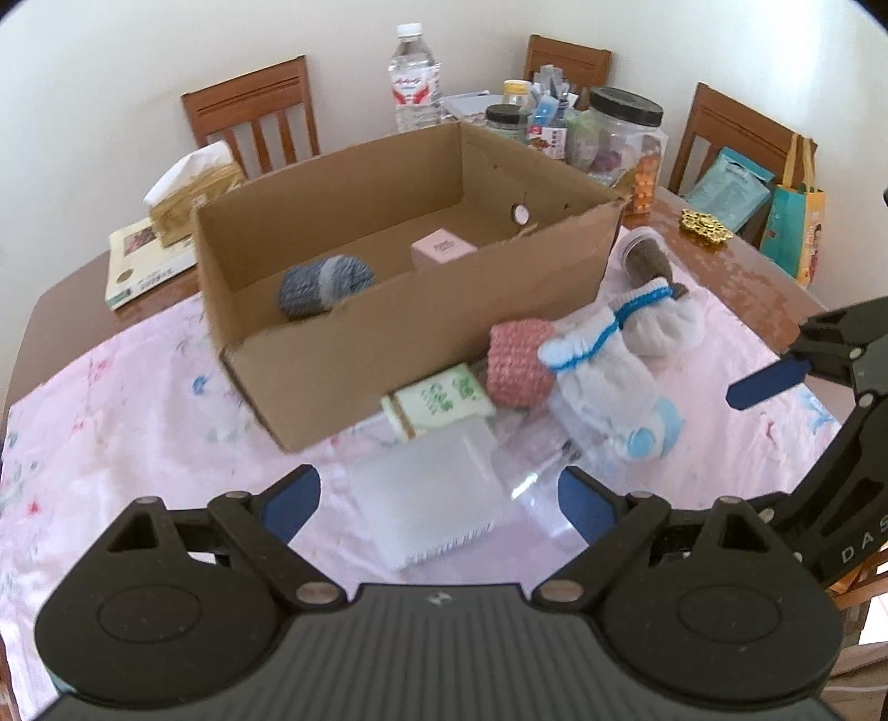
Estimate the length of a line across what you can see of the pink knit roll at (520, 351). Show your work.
True size ≈ 6.1 cm
Edges: (519, 409), (521, 319)
Size in pixels = √((521 - 519)² + (409 - 319)²) = 90 px
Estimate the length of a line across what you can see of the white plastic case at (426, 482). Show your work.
True size ≈ 6.3 cm
Edges: (410, 440), (452, 548)
Size in pixels = √((452 - 410)² + (548 - 440)²) = 116 px
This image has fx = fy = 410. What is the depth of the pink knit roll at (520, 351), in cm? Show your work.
Distance from the camera = focal length · true size / size in pixels = 410 · 6.1 / 90 = 27.8 cm
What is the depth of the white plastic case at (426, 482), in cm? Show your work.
Distance from the camera = focal length · true size / size in pixels = 410 · 6.3 / 116 = 22.3 cm
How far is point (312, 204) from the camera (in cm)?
36.4
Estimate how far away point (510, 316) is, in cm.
28.7
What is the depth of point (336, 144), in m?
1.207
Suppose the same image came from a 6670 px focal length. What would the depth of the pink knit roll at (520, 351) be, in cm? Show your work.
Distance from the camera = focal length · true size / size in pixels = 6670 · 6.1 / 90 = 452.1 cm
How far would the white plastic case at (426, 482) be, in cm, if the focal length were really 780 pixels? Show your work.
Distance from the camera = focal length · true size / size in pixels = 780 · 6.3 / 116 = 42.4 cm
